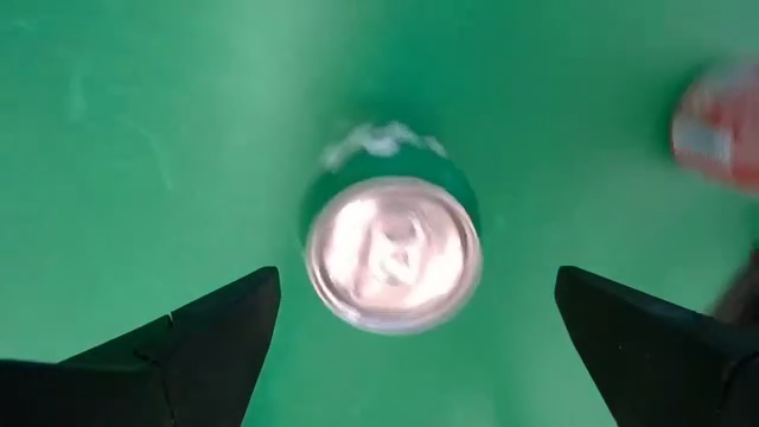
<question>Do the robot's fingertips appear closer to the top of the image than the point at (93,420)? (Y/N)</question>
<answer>Y</answer>
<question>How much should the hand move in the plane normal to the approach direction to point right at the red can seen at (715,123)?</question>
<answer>right 167 mm; up 33 mm</answer>
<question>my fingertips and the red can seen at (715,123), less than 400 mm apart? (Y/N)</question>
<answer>Y</answer>
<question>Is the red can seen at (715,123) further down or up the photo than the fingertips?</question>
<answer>up</answer>
